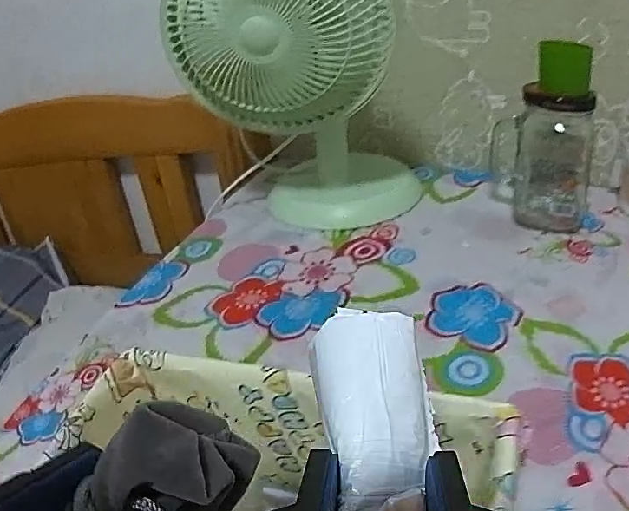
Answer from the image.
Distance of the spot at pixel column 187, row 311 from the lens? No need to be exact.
461 mm
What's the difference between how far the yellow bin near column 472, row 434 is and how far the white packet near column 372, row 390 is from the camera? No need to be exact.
79 mm
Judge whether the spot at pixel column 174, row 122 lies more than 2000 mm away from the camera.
No
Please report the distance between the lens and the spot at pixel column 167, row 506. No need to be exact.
119 mm
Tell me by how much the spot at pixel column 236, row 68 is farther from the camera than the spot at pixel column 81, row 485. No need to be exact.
316 mm
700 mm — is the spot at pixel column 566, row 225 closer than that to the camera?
Yes
